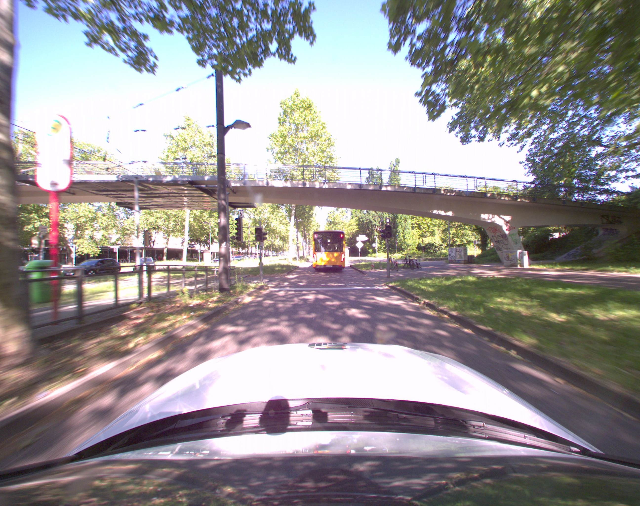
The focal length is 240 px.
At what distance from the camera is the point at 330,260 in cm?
1799

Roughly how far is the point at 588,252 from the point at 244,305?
2022cm

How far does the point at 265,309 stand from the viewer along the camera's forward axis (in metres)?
6.67

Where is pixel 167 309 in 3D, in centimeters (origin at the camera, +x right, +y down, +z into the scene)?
(-342, 125, 521)

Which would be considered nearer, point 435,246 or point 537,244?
point 537,244

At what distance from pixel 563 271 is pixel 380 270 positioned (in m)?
9.66

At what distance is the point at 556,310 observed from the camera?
4.98 metres

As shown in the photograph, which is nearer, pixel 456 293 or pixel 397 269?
pixel 456 293

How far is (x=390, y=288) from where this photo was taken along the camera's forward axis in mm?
10114

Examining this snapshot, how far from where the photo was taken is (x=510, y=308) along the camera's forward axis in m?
5.24

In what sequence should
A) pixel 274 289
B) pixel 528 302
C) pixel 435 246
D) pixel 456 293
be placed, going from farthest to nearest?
pixel 435 246, pixel 274 289, pixel 456 293, pixel 528 302

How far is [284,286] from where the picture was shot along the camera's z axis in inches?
444

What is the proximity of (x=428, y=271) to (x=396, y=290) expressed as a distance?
676 centimetres

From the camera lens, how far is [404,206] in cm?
1575

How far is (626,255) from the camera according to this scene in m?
12.9

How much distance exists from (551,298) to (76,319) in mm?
10014

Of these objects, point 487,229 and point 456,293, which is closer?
point 456,293

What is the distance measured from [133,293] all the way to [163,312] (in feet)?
19.1

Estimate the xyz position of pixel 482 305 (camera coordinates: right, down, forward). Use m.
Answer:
(3.60, 1.20, 5.45)

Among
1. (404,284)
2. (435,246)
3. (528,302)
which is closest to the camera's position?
(528,302)

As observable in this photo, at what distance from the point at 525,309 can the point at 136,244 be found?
29.1 feet

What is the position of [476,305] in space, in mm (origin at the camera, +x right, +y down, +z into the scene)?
(3583, 1238, 5638)

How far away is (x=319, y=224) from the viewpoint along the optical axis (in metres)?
64.8
